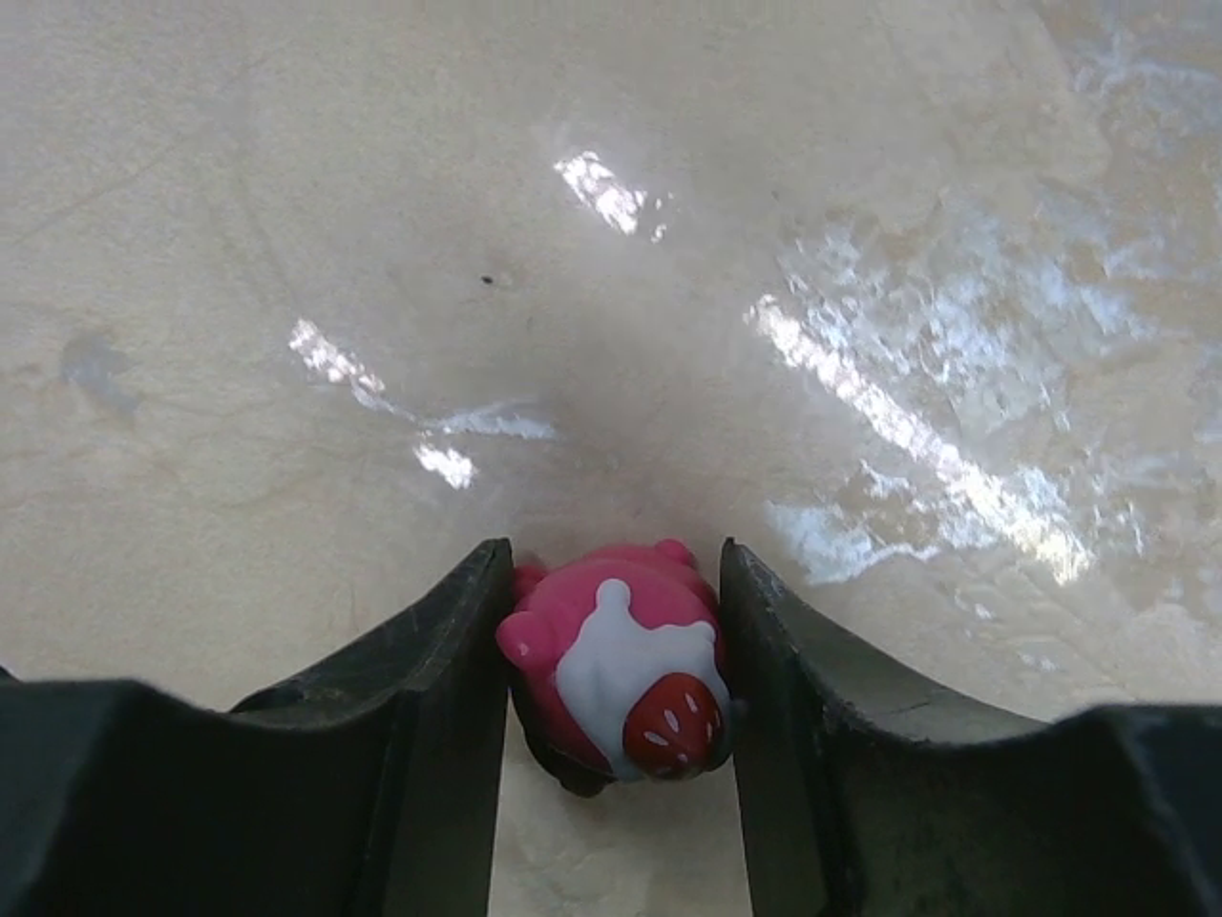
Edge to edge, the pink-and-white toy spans 32 mm.
